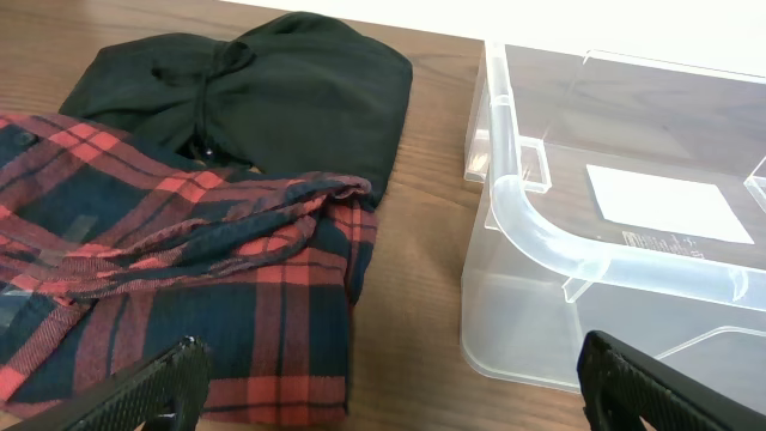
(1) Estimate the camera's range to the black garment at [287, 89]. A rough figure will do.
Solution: Somewhere near 32 cm.
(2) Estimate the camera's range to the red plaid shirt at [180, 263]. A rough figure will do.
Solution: Somewhere near 21 cm.
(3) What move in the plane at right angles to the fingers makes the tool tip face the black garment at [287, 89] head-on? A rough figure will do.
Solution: Shift it 8 cm left and 3 cm up.
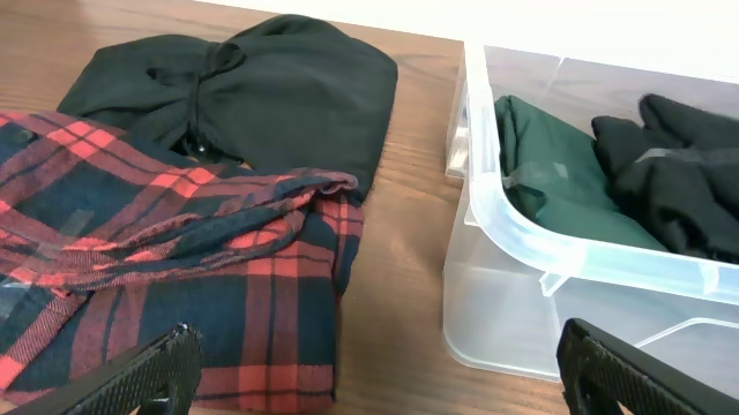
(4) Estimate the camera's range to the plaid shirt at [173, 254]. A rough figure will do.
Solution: Somewhere near 21 cm.
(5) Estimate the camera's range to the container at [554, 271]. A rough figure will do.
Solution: Somewhere near 11 cm.
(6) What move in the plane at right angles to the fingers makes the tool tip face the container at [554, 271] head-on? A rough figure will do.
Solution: Shift it 6 cm right and 1 cm up.
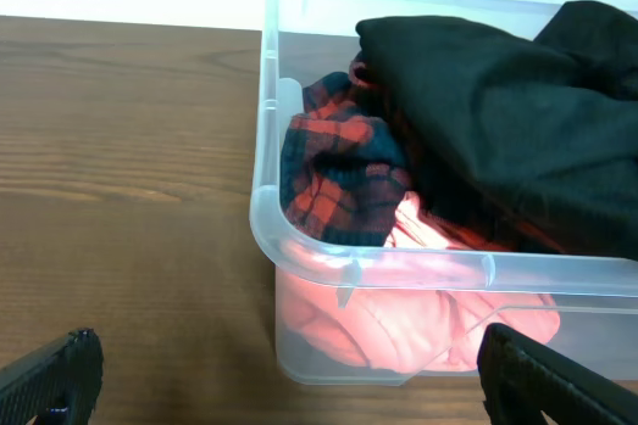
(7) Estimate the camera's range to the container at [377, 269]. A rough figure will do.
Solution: Somewhere near 12 cm.
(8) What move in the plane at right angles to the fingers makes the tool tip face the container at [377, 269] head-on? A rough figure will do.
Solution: Shift it 3 cm right and 0 cm up.
